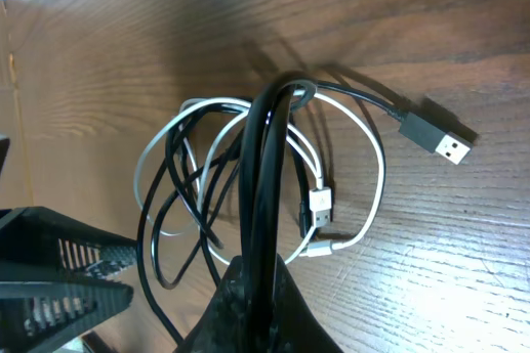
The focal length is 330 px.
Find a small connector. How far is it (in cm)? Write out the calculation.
Location: (440, 141)
Opposite edges: (402, 122), (466, 155)
Apparent size = sqrt((466 - 402)^2 + (155 - 122)^2) = 72 px
Actual size ≈ 3.4 cm
Depth = focal length * actual size / apparent size = 330 * 3.4 / 72 = 15.6 cm
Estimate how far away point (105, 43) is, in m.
0.437
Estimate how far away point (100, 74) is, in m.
0.458
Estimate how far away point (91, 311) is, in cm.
18.3
